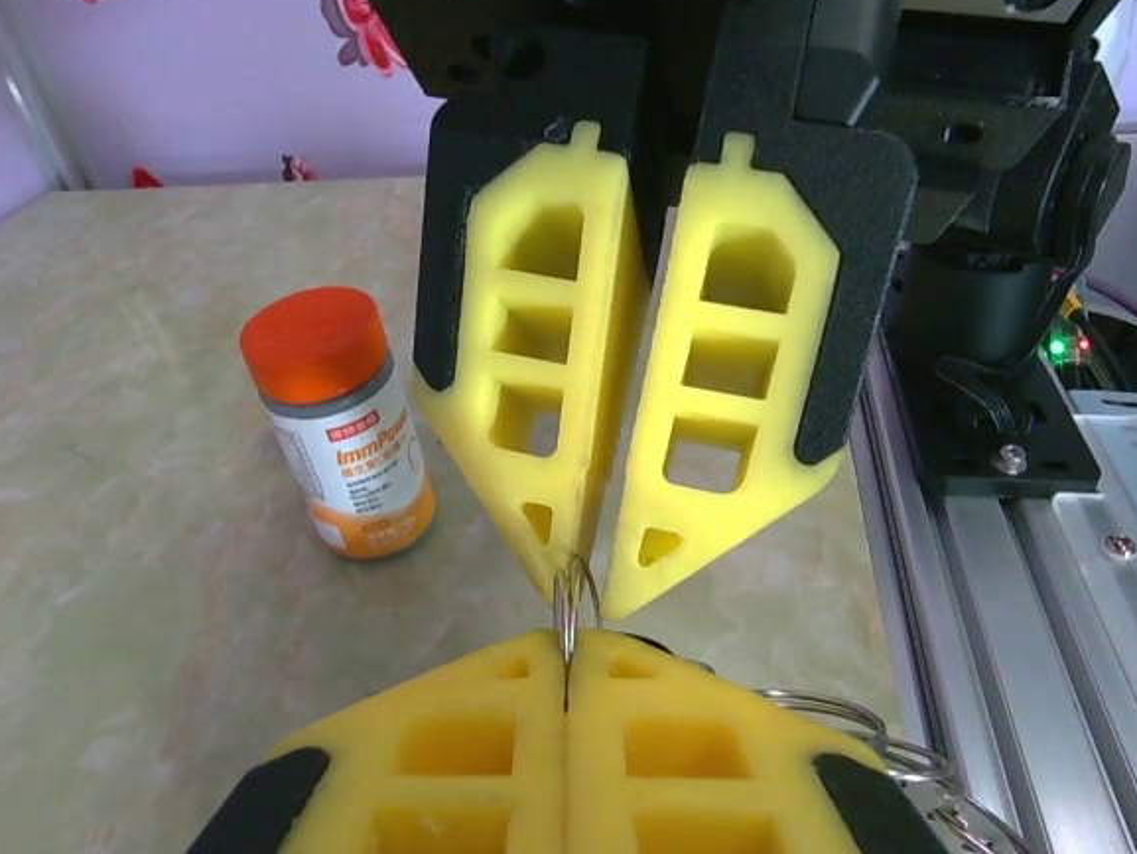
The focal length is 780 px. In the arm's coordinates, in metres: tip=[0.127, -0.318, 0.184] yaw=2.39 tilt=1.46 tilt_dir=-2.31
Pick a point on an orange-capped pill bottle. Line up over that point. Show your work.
Orange-capped pill bottle: at (314, 350)
Where the gripper would land: below the image
Offset right in the image ≈ -0.098 m
Offset up in the image ≈ 0.166 m
Image right, in the arm's axes = (cos(yaw), sin(yaw)) = (cos(2.39), sin(2.39)) = (-0.731, 0.683)
Image up, in the arm's axes = (-sin(yaw), cos(yaw)) = (-0.683, -0.731)
Move = offset right × image right + offset up × image up = -0.098 × (-0.731, 0.683) + 0.166 × (-0.683, -0.731) = (-0.042, -0.188) m
New position = tip + move = (0.127, -0.318) + (-0.042, -0.188) = (0.085, -0.506) m
Distance to move = √((-0.042)² + (-0.188)²) = 0.193 m
Lined up before the move (within 0.02 m)? 0.193 ≥ 0.02, so no
